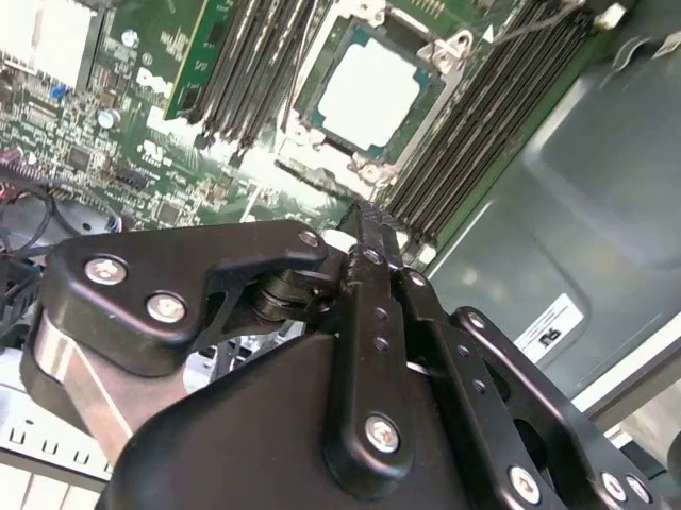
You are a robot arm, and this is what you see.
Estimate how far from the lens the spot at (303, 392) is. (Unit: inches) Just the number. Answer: 2.8
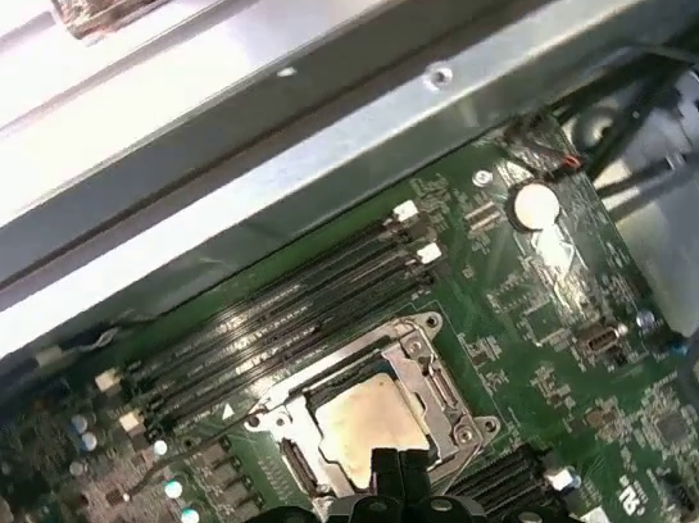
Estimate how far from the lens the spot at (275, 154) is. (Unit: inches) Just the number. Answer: 3.4
